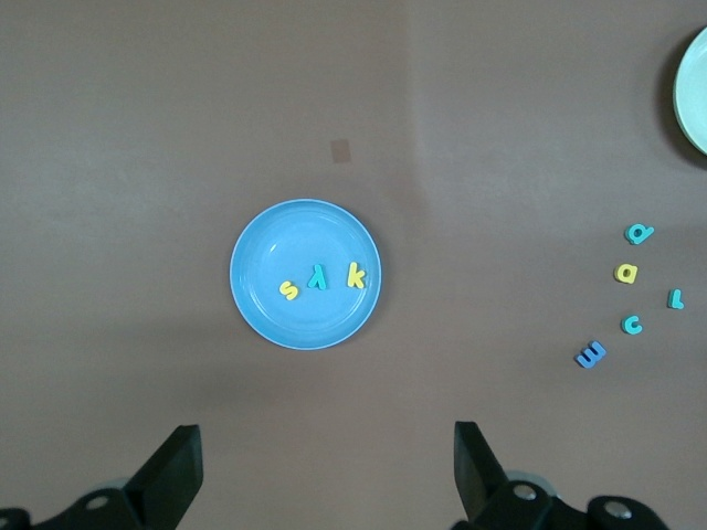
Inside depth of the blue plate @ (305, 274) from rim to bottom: 1.7 cm
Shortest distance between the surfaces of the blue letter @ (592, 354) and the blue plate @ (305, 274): 28.5 cm
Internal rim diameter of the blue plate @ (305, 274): 18.7 cm
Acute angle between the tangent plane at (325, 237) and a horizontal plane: 1 deg
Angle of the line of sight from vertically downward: 4 deg
